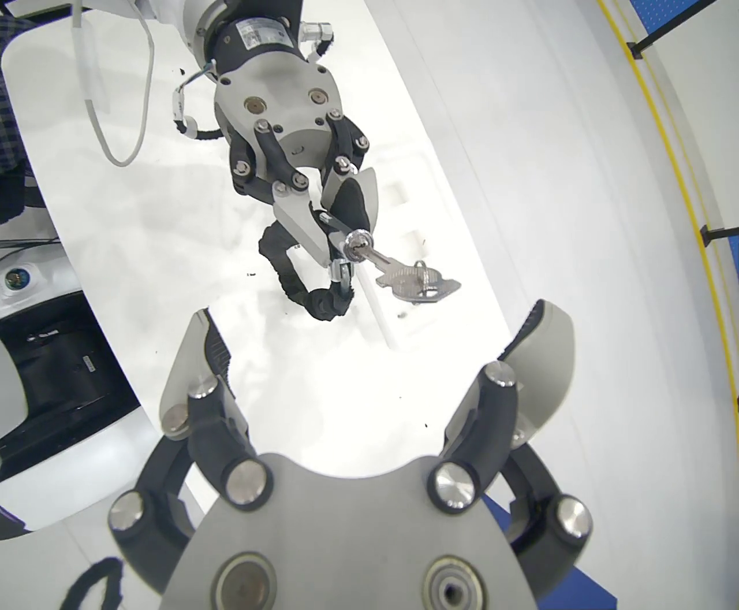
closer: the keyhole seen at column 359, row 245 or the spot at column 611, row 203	keyhole seen at column 359, row 245
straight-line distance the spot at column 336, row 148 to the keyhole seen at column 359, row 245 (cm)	6.6
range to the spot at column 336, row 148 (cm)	16.9
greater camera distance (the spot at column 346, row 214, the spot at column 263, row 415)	spot at column 263, row 415
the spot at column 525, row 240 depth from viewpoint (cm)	133.7
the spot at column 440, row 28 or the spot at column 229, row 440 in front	spot at column 229, row 440
